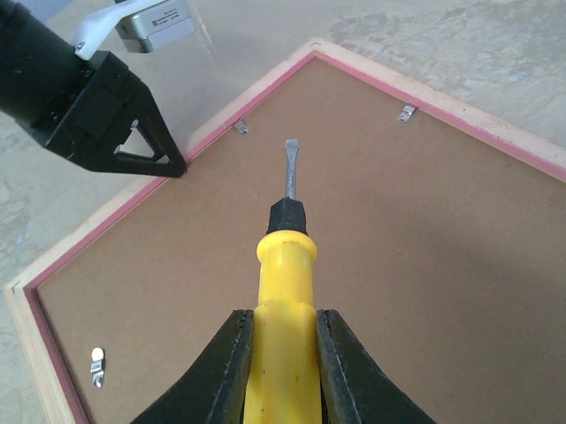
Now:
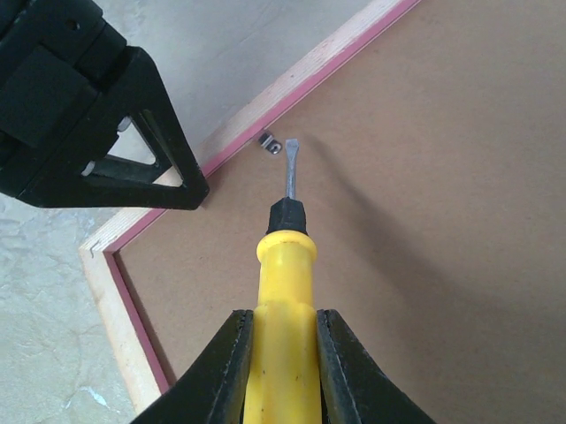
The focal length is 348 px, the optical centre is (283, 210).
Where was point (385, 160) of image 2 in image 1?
[249, 227]
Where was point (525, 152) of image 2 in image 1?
[331, 215]
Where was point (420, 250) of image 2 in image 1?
hidden
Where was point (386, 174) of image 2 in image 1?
[250, 236]
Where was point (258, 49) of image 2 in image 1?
hidden
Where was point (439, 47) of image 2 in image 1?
[283, 148]
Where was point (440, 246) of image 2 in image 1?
hidden
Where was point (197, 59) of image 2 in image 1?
hidden
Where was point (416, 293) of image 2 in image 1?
hidden
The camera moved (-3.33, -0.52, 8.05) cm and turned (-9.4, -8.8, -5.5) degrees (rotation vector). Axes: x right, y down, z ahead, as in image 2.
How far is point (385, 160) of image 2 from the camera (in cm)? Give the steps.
In image 1: (249, 227)
Lens distortion: small
Corrected for the turn = (249, 227) rotated by (9.4, 8.8, 5.5) degrees = (304, 169)
Disparity in x = 304 - 385 = -81 px
Pixels from centre = 304 - 283 = 21 px
Depth = (focal length * move right - pixels from centre * move ahead) / disparity = (348 * (-3.33) - 21 * 8.05) / (-81) = (-1158.84 - 169.05) / (-81) = -1327.89 / (-81) = 16.4 cm
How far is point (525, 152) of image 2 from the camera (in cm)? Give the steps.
In image 1: (331, 215)
Lens distortion: small
Corrected for the turn = (331, 215) rotated by (9.4, 8.8, 5.5) degrees = (390, 164)
Disparity in x = 390 - 525 = -135 px
Pixels from centre = 390 - 283 = 107 px
Depth = (focal length * move right - pixels from centre * move ahead) / disparity = (348 * (-3.33) - 107 * 8.05) / (-135) = (-1158.84 - 861.35) / (-135) = -2020.19 / (-135) = 15.0 cm
